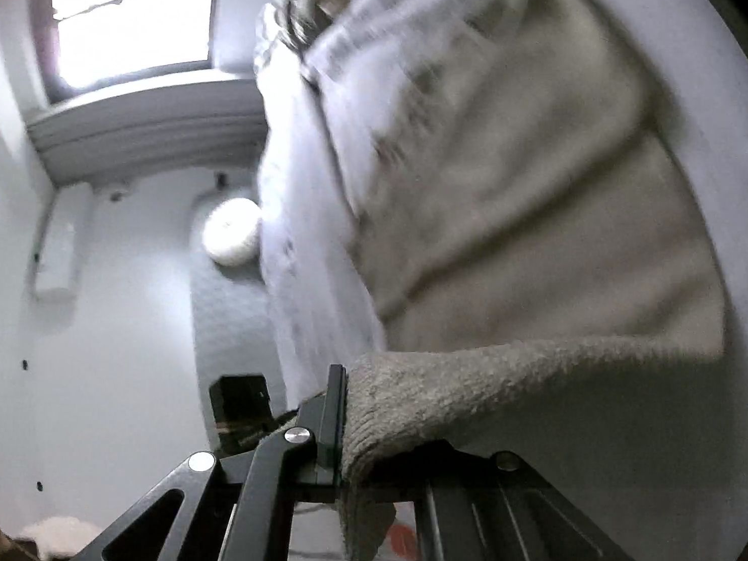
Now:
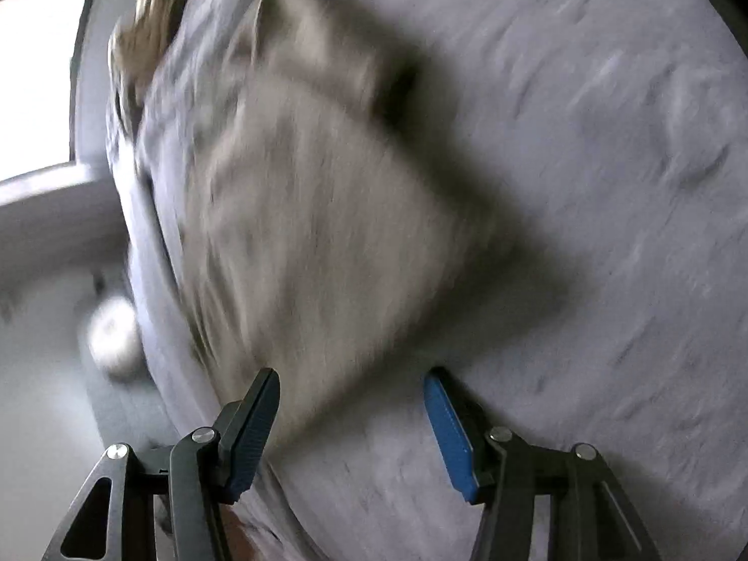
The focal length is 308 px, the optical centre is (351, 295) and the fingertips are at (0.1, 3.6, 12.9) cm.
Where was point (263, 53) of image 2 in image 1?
[528, 23]
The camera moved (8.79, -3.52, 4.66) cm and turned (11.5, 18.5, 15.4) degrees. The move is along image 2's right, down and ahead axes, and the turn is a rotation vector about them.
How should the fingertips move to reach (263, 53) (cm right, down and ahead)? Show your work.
Same point in image 1: (528, 23)
Lens distortion: too large to triangulate
Estimated depth ≈ 15.3 cm
Right of the camera ≈ -5.9 cm
Down from the camera ≈ -16.3 cm
Offset = (right, down, depth) - fingertips = (-5.9, -16.3, 15.3) - (0.1, 3.6, 12.9) = (-6.0, -19.9, 2.4) cm
Between the fingers? no
